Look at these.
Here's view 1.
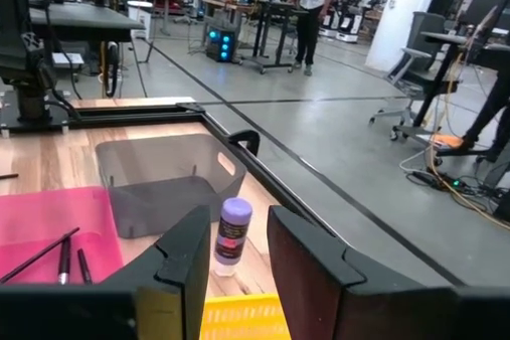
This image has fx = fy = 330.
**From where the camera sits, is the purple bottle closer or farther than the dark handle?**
Closer.

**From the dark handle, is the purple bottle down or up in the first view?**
Down.

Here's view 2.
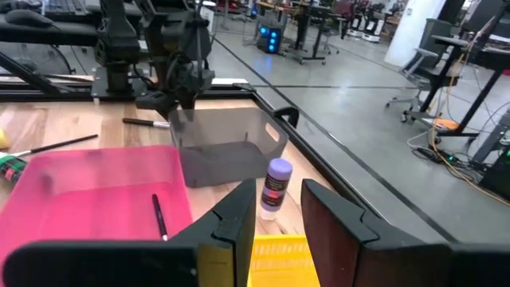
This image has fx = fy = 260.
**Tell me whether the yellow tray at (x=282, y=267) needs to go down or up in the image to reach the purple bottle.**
Up.

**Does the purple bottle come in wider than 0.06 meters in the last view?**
No.

